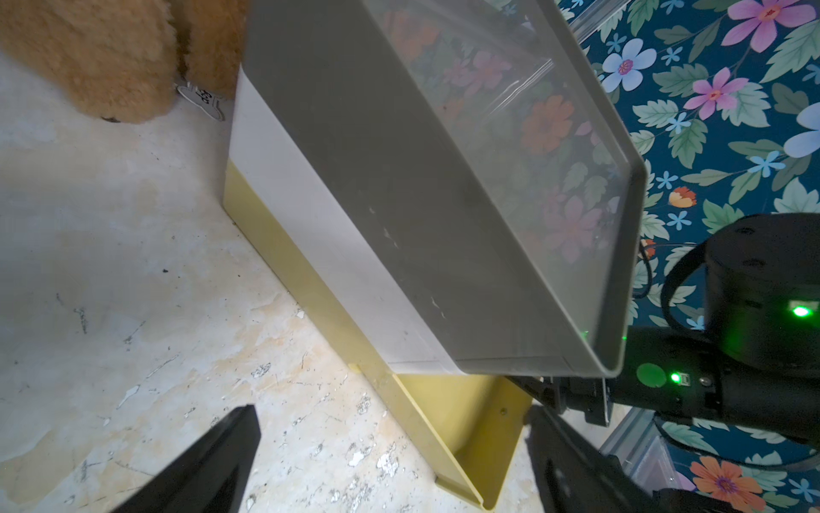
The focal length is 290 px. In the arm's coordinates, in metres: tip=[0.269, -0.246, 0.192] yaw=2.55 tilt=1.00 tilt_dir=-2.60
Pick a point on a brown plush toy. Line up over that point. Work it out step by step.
Brown plush toy: at (115, 50)
Where the gripper would land: (277, 402)
Gap right in the picture ≈ -0.140 m
Gap up in the picture ≈ 0.187 m
Picture right, in the arm's axes = (cos(yaw), sin(yaw)) = (cos(2.55), sin(2.55)) = (-0.830, 0.558)
Picture up, in the arm's axes = (-sin(yaw), cos(yaw)) = (-0.558, -0.830)
Move = gap right * picture right + gap up * picture up = -0.140 * (-0.830, 0.558) + 0.187 * (-0.558, -0.830) = (0.012, -0.233) m
Goal = tip + move = (0.269, -0.246) + (0.012, -0.233) = (0.281, -0.479) m
Distance to move = sqrt(0.012^2 + (-0.233)^2) = 0.233 m
Lined up before the move (within 0.02 m)? 0.233 >= 0.02, so no
